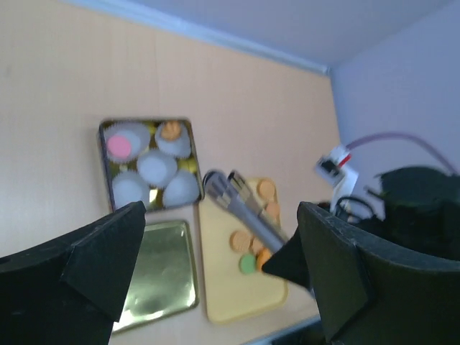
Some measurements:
The distance between the camera and the tin at [148, 164] comes out to 52.8 centimetres.
The tin at [148, 164] is roughly 17.9 centimetres across.
